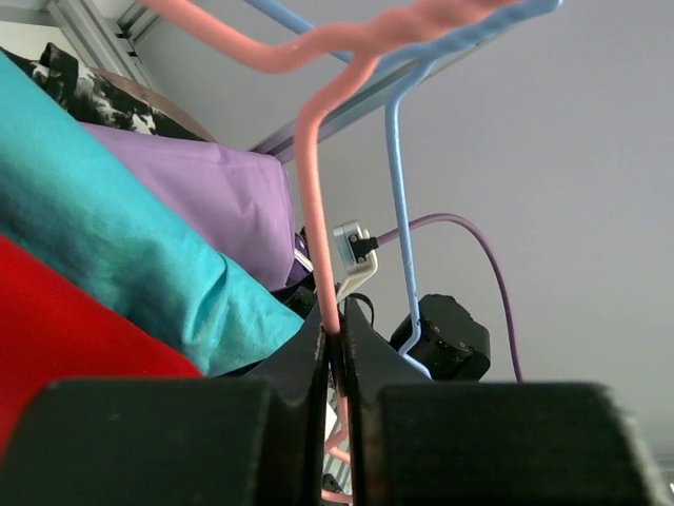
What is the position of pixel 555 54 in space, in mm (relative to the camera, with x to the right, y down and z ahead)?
(258, -242, 488)

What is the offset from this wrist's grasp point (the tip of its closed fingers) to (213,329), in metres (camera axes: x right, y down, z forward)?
(-0.054, 0.015, 0.032)

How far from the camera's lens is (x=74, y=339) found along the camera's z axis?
153 millimetres

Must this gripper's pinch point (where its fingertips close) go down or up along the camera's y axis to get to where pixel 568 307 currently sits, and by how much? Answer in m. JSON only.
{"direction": "down", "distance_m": 0.059}

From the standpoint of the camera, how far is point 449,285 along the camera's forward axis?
26.18 inches

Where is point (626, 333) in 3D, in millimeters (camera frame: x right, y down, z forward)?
(426, 116, 608)

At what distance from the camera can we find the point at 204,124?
68.4 centimetres

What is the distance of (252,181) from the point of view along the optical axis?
0.43 meters

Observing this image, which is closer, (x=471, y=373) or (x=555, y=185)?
(x=471, y=373)

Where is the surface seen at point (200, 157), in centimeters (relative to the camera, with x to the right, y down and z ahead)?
(-13.7, -9.6, 40.1)

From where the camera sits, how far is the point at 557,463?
3.0 centimetres

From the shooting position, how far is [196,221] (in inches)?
15.71

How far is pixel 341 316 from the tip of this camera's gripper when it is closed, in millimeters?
27

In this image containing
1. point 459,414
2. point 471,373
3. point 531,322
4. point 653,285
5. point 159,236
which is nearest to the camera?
point 459,414

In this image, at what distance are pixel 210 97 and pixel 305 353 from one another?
66.6cm

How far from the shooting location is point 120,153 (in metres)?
0.34

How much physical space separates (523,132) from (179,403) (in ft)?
1.93

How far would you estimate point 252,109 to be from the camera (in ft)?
2.12

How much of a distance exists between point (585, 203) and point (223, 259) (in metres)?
0.53

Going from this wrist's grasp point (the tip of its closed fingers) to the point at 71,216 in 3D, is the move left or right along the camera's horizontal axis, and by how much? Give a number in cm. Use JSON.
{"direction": "left", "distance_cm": 9.5}

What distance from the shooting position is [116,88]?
1.258 feet

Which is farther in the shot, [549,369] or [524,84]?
[549,369]

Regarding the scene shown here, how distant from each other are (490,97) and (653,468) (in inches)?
22.62

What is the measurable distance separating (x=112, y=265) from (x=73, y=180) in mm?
35

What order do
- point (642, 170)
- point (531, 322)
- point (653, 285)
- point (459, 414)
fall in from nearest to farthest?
point (459, 414), point (642, 170), point (653, 285), point (531, 322)

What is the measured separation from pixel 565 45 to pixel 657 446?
64.6cm

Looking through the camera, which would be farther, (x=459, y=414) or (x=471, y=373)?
(x=471, y=373)
